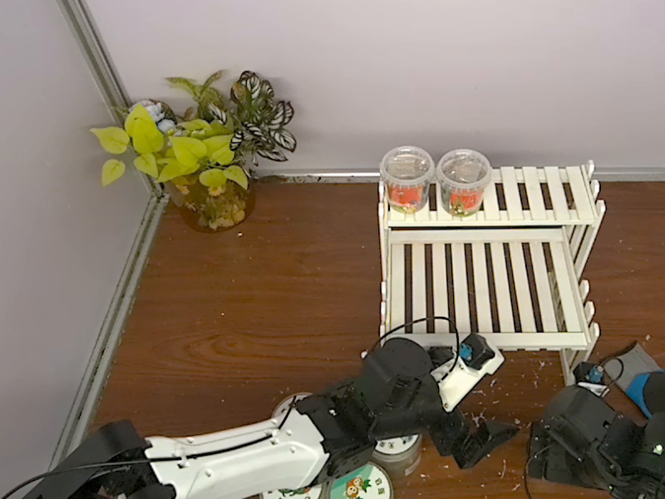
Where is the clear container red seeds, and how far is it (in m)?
(407, 170), 0.768 m
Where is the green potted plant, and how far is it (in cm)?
(204, 152), 97.8 cm
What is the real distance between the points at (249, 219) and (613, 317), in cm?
69.8
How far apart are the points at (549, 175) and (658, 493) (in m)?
0.437
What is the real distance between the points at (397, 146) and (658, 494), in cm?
48.6
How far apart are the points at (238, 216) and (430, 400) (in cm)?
61.3
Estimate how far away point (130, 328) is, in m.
1.033
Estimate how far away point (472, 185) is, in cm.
75.4
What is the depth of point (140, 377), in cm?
96.8
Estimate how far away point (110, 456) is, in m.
0.455
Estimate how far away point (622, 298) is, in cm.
105.4
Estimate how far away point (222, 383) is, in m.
0.953
